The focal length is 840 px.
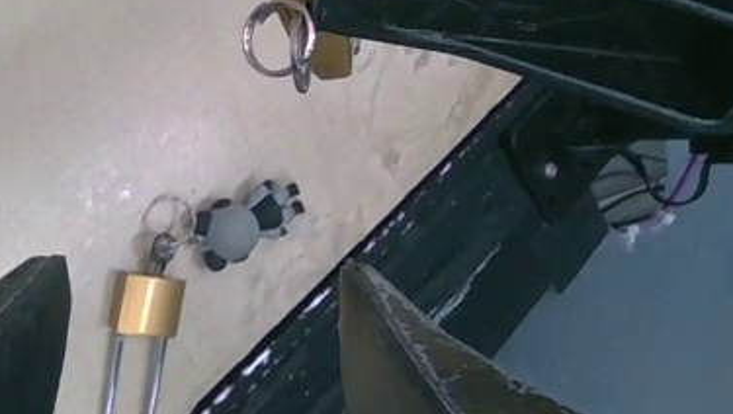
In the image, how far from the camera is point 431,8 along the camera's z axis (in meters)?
0.156

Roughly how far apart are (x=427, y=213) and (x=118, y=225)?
18.5 centimetres

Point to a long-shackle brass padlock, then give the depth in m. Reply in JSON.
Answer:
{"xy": [143, 338], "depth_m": 0.371}

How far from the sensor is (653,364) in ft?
2.071

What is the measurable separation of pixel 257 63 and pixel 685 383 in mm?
432

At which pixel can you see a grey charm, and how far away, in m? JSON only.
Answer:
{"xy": [245, 221], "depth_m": 0.386}

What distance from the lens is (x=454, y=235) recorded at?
0.493 m

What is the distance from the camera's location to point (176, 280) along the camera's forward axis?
0.367 meters

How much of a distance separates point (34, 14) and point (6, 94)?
1.40 inches

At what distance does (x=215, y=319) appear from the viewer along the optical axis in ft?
1.300

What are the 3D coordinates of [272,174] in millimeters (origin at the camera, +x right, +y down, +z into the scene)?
(-48, -16, 413)

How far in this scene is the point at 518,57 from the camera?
0.164 m

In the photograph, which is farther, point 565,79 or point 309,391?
point 309,391

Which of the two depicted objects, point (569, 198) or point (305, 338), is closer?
point (305, 338)

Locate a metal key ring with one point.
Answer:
[278,40]

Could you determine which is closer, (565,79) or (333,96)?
(565,79)

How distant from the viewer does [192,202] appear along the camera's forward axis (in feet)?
1.258

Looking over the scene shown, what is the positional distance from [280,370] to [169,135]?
13.0 centimetres

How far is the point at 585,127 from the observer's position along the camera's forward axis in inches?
21.82

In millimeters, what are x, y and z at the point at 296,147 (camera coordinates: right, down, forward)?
(-37, -30, 422)
